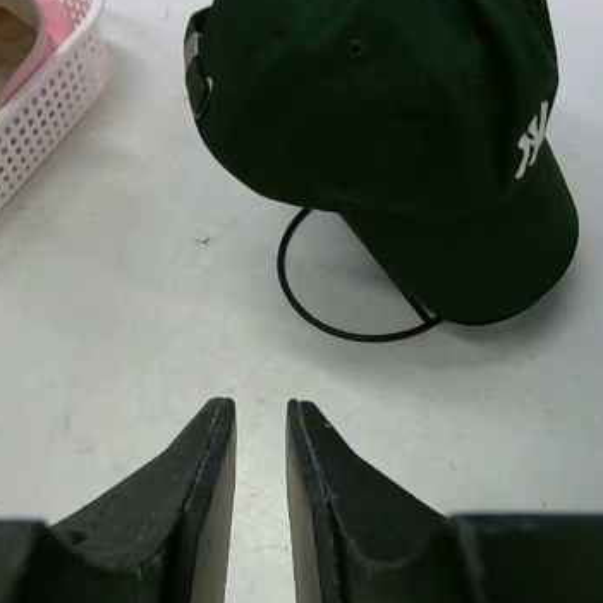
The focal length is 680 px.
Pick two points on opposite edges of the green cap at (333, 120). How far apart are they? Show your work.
Physical span ~ 17.1 cm
Edges: (204, 137), (553, 93)
Span in pixels = sqrt((553 - 204)**2 + (137 - 93)**2) = 352 px
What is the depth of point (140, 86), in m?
0.641
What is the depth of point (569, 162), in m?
0.505
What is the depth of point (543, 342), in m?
0.437
